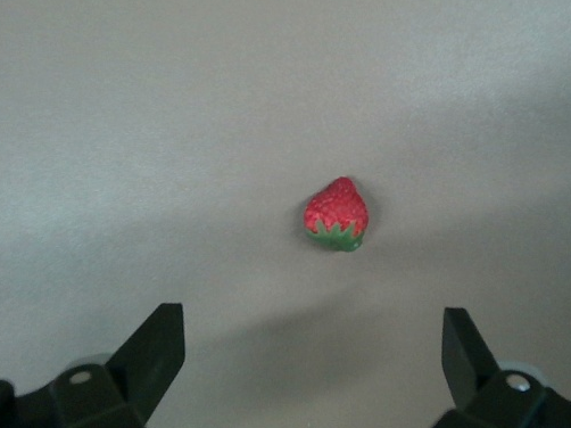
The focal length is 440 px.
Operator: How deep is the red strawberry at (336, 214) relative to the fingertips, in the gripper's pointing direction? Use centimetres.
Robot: Around 4.5 centimetres.
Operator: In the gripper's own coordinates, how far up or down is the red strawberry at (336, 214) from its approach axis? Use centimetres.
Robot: Up by 3.5 centimetres.
